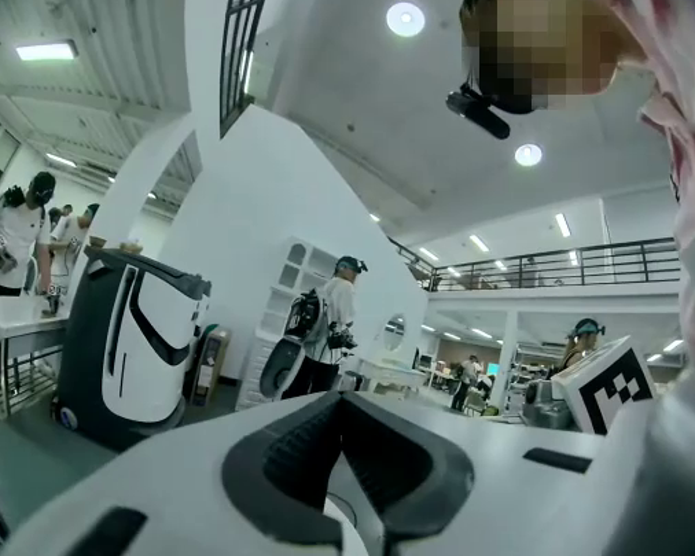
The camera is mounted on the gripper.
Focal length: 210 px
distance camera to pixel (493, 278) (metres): 5.02
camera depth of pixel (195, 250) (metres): 1.94
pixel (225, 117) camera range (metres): 2.22
